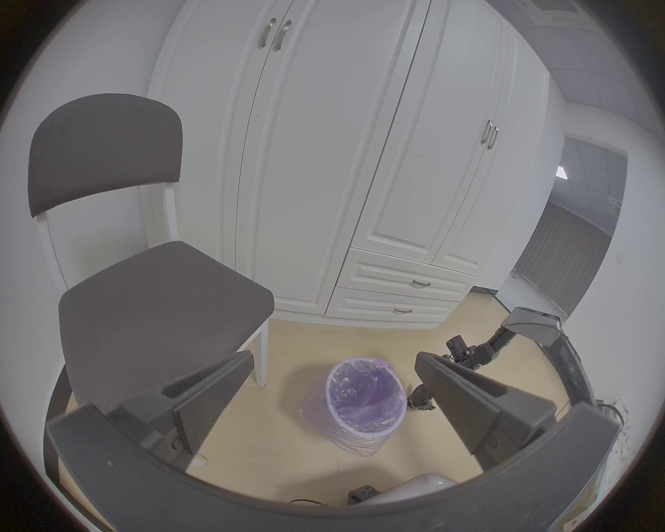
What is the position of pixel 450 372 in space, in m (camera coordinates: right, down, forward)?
(0.050, 0.044, 0.060)

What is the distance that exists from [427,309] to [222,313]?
3.201ft

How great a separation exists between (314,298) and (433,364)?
70.9 cm

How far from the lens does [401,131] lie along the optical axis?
44.4 centimetres

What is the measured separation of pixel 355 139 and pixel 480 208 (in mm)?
610

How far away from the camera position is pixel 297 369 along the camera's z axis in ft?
2.127

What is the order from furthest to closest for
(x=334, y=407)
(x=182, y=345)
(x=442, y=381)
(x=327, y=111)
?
(x=327, y=111), (x=334, y=407), (x=182, y=345), (x=442, y=381)

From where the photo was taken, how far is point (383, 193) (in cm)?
55.2

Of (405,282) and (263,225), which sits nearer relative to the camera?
(263,225)

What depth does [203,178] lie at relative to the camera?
447 millimetres

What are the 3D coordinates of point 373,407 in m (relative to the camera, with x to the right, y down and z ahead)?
(0.114, 0.378, 0.399)

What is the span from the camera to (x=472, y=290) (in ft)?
5.822

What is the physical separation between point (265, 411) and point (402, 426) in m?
0.510

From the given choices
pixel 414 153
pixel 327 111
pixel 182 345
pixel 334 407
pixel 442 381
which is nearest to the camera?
pixel 442 381

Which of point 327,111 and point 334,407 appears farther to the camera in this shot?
point 327,111

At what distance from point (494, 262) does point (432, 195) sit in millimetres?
1788

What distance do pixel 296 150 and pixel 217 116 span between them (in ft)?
0.850

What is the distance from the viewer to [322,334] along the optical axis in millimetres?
831

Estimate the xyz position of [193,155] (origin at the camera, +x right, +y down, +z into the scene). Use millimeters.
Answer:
(-416, -337, 401)

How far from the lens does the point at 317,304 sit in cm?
78.5

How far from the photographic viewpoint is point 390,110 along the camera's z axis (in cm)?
40.8

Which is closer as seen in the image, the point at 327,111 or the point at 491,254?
the point at 327,111

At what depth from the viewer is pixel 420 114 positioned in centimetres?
41.5
